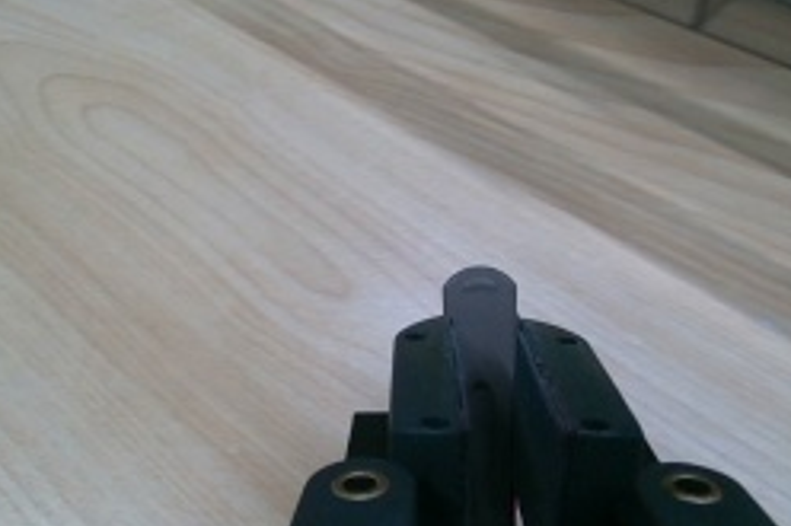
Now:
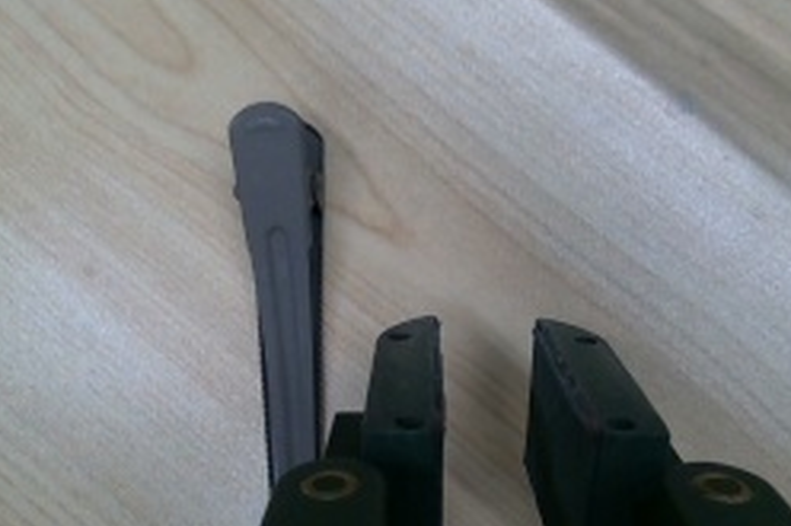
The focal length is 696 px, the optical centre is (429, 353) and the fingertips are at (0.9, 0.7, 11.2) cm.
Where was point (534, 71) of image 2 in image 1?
[635, 301]
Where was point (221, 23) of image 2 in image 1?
[374, 267]
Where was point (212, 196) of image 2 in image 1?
[356, 390]
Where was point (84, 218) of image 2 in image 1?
[236, 405]
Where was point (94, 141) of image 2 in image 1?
[256, 346]
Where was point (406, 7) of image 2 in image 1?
[528, 259]
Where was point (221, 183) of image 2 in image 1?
[365, 378]
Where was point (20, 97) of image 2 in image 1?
[199, 314]
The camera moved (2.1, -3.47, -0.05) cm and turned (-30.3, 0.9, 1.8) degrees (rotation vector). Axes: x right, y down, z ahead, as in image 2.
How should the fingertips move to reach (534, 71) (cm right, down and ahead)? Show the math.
Same point in image 1: (635, 301)
Lens distortion: small
With the camera's turn undone = (635, 301) rotated by (30.3, -0.9, -1.8) degrees = (657, -134)
Parallax in y = -134 - 71 = -205 px
Pixels from centre = -134 - 353 = -487 px
Depth = (focal length * move down - pixels from centre * move ahead) / parallax = (696 * (-3.47) - (-487) * (-0.05)) / (-205) = (-2415.12 - 24.35) / (-205) = -2439.47 / (-205) = 11.9 cm
Right of the camera = (x - centre x) * depth / focal length = (534 - 429) * 11.9 / 696 = 1.8 cm
Down from the camera = (y - centre y) * depth / focal length = (71 - 353) * 11.9 / 696 = -4.8 cm
From the fingertips = (right, down, depth) - fingertips = (1.8, -4.8, 11.9) - (0.9, 0.7, 11.2) = (0.9, -5.5, 0.7) cm
Between the fingers? no
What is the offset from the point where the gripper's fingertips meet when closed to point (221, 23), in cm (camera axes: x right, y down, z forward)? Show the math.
Same point in image 1: (374, 267)
Lens distortion: small
With the camera's turn undone = (374, 267) rotated by (30.3, -0.9, -1.8) degrees = (337, -176)
Parallax in y = -176 - 23 = -199 px
Pixels from centre = -176 - 353 = -529 px
Depth = (focal length * move down - pixels from centre * move ahead) / parallax = (696 * (-3.47) - (-529) * (-0.05)) / (-199) = (-2415.12 - 26.45) / (-199) = -2441.57 / (-199) = 12.3 cm
Right of the camera = (x - centre x) * depth / focal length = (221 - 429) * 12.3 / 696 = -3.7 cm
Down from the camera = (y - centre y) * depth / focal length = (23 - 353) * 12.3 / 696 = -5.8 cm
From the fingertips = (right, down, depth) - fingertips = (-3.7, -5.8, 12.3) - (0.9, 0.7, 11.2) = (-4.6, -6.5, 1.1) cm
Between the fingers? no
